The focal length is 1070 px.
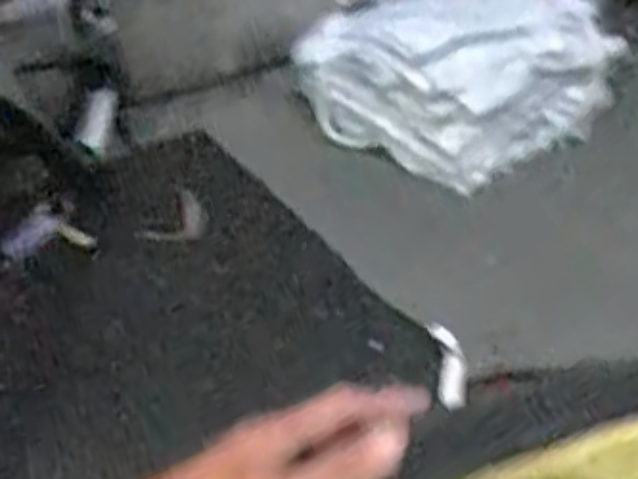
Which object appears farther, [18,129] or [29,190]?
[29,190]

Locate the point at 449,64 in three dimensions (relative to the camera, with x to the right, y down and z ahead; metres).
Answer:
(0.121, -0.163, 1.001)

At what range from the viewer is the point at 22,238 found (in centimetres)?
94.4

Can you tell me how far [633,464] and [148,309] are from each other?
638 mm

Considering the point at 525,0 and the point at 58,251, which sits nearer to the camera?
the point at 58,251

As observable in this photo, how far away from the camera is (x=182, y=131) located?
1196mm

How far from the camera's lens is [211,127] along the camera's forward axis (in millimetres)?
1230

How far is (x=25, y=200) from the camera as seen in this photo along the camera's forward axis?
1110 mm

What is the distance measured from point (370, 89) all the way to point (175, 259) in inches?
9.86

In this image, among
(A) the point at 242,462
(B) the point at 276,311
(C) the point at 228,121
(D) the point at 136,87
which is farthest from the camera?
(C) the point at 228,121

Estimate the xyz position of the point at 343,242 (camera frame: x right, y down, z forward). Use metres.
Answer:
(0.026, 0.003, 1.142)

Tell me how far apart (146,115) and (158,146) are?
0.067 m

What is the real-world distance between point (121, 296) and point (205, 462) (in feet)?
2.036

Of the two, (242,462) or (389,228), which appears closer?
(242,462)

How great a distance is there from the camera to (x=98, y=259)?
1.024 m

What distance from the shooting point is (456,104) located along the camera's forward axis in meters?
1.031

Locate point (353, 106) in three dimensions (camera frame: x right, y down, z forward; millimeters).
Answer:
(34, -133, 1074)

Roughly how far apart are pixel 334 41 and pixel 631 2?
0.391 m

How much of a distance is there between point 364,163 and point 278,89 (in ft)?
0.760

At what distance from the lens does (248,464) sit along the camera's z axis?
422 mm

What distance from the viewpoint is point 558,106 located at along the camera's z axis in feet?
3.436

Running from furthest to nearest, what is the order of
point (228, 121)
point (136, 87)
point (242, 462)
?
point (228, 121) > point (136, 87) > point (242, 462)

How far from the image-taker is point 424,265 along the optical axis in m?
1.211
